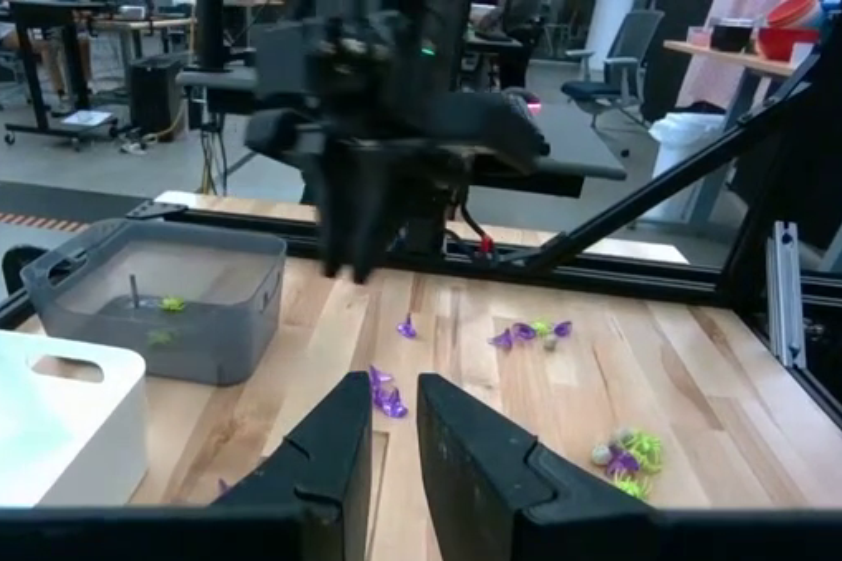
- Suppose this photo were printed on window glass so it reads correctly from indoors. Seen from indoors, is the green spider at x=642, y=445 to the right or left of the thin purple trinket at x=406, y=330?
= right
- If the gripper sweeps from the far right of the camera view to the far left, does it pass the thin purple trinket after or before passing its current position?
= before
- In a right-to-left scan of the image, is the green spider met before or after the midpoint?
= before
